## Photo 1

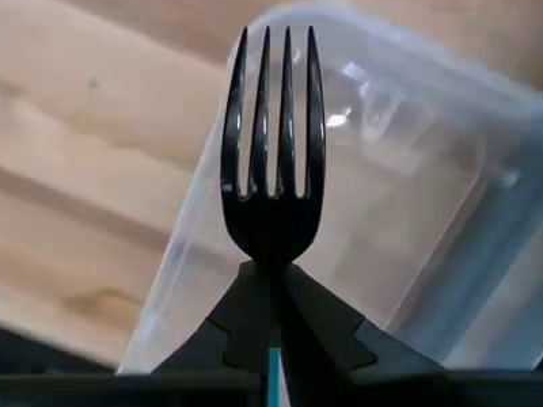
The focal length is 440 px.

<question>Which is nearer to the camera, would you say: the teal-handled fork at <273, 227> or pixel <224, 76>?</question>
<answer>the teal-handled fork at <273, 227></answer>
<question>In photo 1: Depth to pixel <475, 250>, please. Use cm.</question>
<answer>23.6 centimetres</answer>
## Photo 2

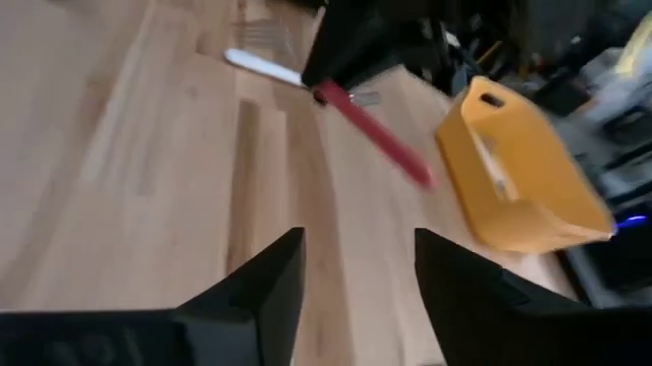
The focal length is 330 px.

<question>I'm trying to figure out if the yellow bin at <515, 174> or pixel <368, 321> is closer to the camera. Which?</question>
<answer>pixel <368, 321></answer>
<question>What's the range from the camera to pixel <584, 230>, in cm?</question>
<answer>30.9 centimetres</answer>
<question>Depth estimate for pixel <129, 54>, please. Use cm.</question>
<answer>25.7 centimetres</answer>
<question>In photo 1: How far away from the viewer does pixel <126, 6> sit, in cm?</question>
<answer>19.4 centimetres</answer>
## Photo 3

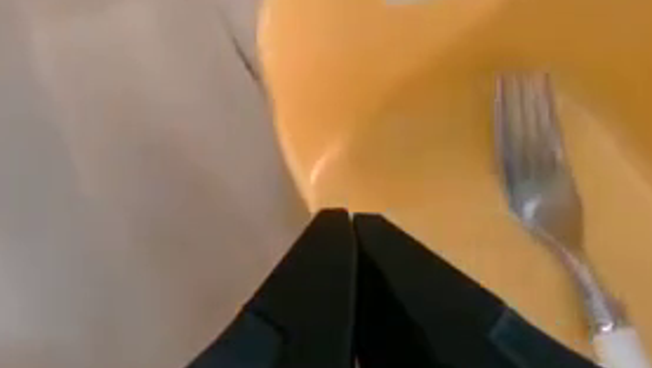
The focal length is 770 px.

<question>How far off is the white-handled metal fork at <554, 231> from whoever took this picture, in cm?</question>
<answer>23.6 centimetres</answer>
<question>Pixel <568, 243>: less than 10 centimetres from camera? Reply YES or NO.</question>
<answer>NO</answer>
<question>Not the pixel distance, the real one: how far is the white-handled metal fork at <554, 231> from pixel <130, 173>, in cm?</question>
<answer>12.9 centimetres</answer>
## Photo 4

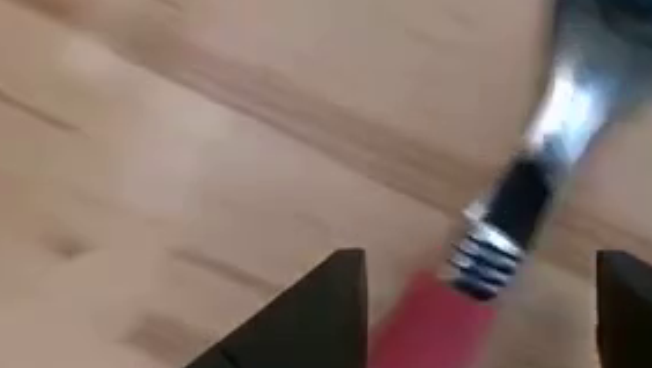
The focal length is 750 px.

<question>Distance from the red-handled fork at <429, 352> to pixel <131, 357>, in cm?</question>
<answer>5.4 centimetres</answer>
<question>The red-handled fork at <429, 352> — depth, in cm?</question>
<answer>11.7 centimetres</answer>
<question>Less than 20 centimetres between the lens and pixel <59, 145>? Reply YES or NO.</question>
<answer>YES</answer>
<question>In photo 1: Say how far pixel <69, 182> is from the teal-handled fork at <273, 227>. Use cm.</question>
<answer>16.0 centimetres</answer>
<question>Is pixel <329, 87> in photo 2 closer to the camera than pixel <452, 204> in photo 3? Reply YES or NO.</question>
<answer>YES</answer>
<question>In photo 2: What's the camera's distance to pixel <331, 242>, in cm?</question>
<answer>25.6 centimetres</answer>
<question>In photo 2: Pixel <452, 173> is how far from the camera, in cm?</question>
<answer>39.3 centimetres</answer>
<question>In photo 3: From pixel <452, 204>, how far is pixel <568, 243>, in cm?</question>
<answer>3.6 centimetres</answer>
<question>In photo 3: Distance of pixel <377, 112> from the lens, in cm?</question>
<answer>23.2 centimetres</answer>
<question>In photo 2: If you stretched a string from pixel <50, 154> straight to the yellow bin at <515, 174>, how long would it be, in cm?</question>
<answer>48.8 centimetres</answer>
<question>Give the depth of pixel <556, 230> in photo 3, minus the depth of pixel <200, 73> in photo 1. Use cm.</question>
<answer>3.1 centimetres</answer>
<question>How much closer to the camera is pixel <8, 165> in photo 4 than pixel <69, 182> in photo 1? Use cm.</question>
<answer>8.2 centimetres</answer>
